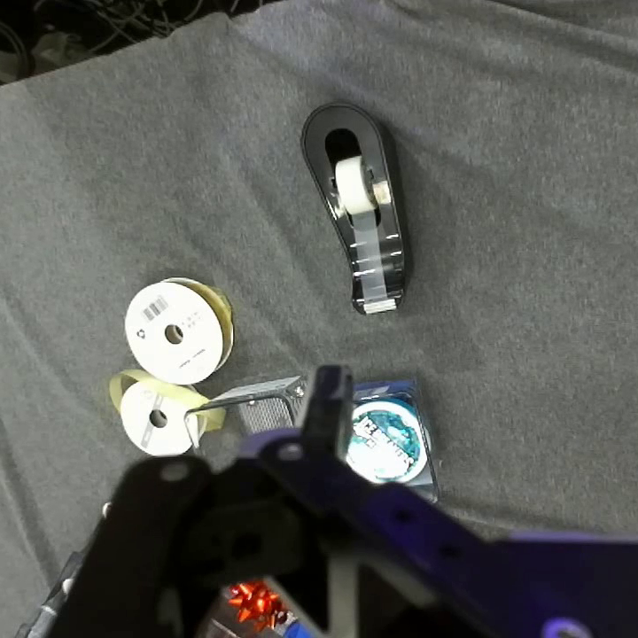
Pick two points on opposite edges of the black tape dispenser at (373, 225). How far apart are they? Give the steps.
Physical size ≈ 16.6 cm
Edges: (333, 104), (399, 304)
Size in the image = sqrt((399 - 333)^2 + (304 - 104)^2) = 211 px
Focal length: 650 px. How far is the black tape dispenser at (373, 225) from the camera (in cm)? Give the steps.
Distance from the camera = focal length * physical size / size in the image = 650 * 16.6 / 211 = 51.1 cm
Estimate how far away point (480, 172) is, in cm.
52.5
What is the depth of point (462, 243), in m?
0.544
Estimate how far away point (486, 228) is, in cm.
53.6
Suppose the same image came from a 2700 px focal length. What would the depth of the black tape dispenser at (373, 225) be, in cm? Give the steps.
Distance from the camera = focal length * physical size / size in the image = 2700 * 16.6 / 211 = 212.4 cm
